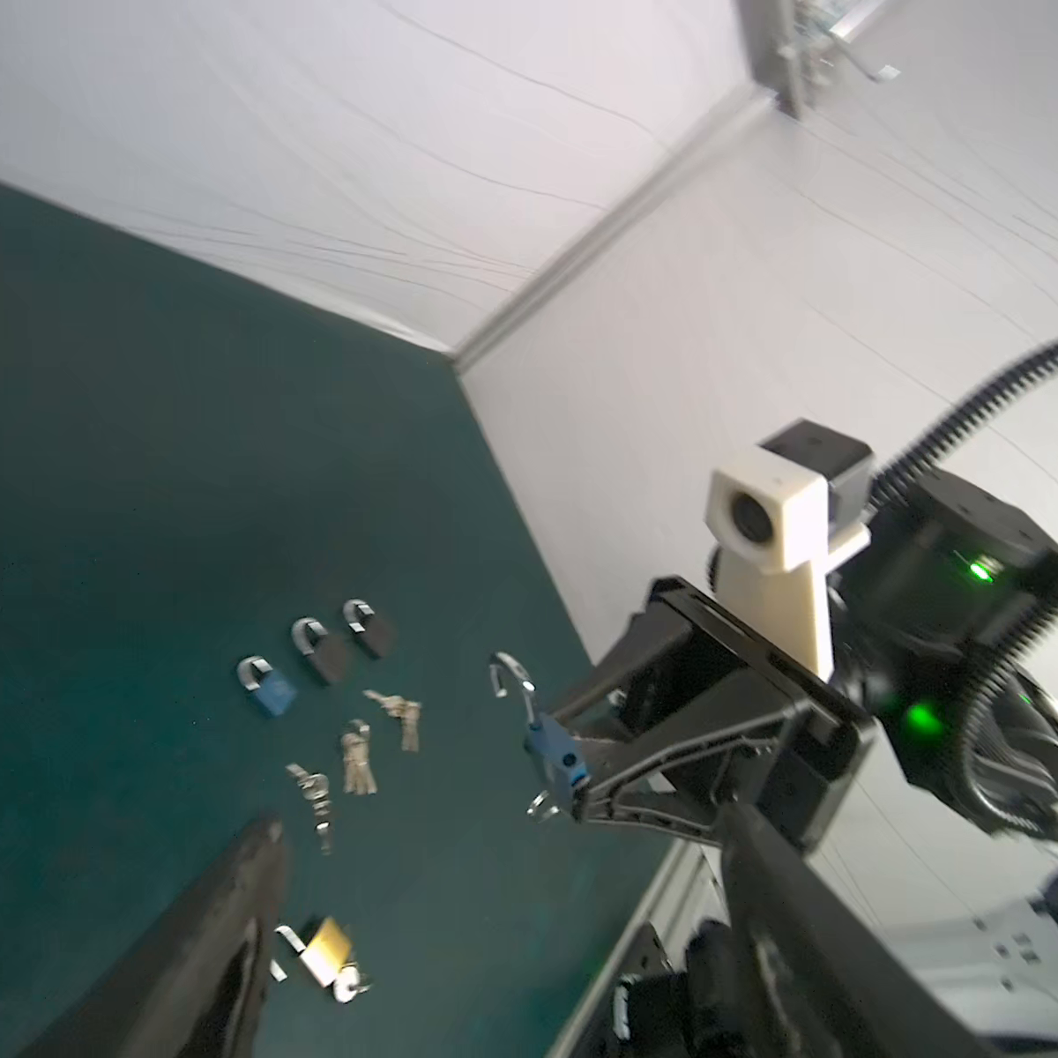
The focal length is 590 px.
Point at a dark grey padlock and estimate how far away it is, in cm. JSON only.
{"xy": [326, 651], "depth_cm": 46.4}
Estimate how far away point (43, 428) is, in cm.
38.7
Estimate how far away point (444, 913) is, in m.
0.44
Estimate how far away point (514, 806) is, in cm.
55.7
